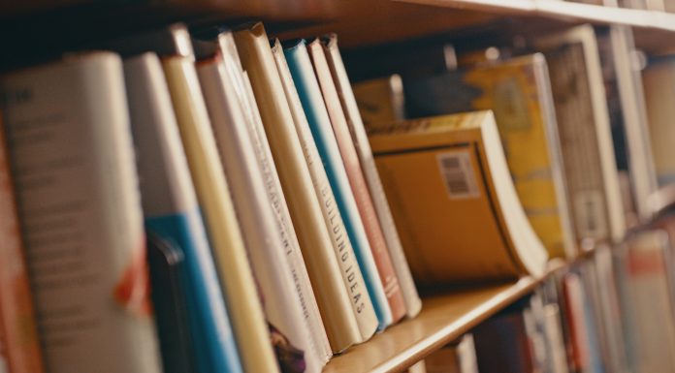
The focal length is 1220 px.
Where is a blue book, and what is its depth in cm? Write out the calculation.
Pixel: (337, 172)
Opposite edges: (294, 46), (387, 326)
Size in pixels = √((387 − 294)² + (326 − 46)²) = 295 px
Physical size ≈ 22.9 cm
Depth = focal length × physical size ÷ size in pixels = 1220 × 22.9 ÷ 295 = 94.7 cm
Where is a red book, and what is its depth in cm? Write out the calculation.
Pixel: (358, 182)
Opposite edges: (313, 43), (401, 318)
Size in pixels = √((401 − 313)² + (318 − 43)²) = 289 px
Physical size ≈ 23.3 cm
Depth = focal length × physical size ÷ size in pixels = 1220 × 23.3 ÷ 289 = 98.4 cm
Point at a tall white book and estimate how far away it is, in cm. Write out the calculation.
Pixel: (330, 205)
Opposite edges: (274, 43), (370, 333)
Size in pixels = √((370 − 274)² + (333 − 43)²) = 305 px
Physical size ≈ 23.4 cm
Depth = focal length × physical size ÷ size in pixels = 1220 × 23.4 ÷ 305 = 93.6 cm
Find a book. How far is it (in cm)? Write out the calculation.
Pixel: (273, 184)
Opposite edges: (223, 33), (328, 358)
Size in pixels = √((328 − 223)² + (358 − 33)²) = 342 px
Physical size ≈ 24.4 cm
Depth = focal length × physical size ÷ size in pixels = 1220 × 24.4 ÷ 342 = 87.0 cm
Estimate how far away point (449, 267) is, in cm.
115.8
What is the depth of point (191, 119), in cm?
79.7
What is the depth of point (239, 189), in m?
0.83
